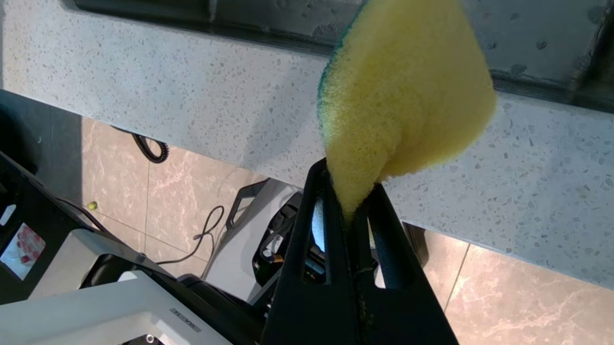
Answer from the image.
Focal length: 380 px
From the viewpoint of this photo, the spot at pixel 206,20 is fifty-four centimetres away.
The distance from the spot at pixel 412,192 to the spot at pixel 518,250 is eight centimetres.
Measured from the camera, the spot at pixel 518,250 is twenty-five centimetres away.
